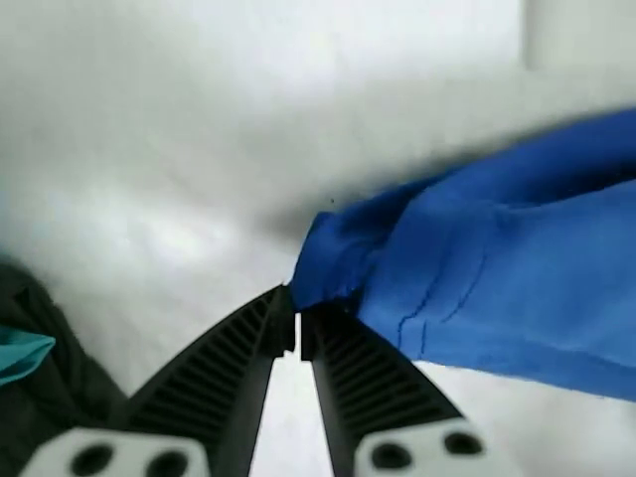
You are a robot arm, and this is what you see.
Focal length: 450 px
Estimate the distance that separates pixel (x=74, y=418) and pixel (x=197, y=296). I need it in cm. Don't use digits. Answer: Six centimetres.
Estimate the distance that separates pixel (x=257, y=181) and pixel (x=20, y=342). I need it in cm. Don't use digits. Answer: Nine centimetres.
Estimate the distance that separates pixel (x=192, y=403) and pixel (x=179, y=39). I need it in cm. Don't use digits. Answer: Nine centimetres.
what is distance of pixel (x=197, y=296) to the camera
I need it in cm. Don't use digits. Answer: Sixteen centimetres.
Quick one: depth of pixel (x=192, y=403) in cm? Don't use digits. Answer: Nine centimetres.
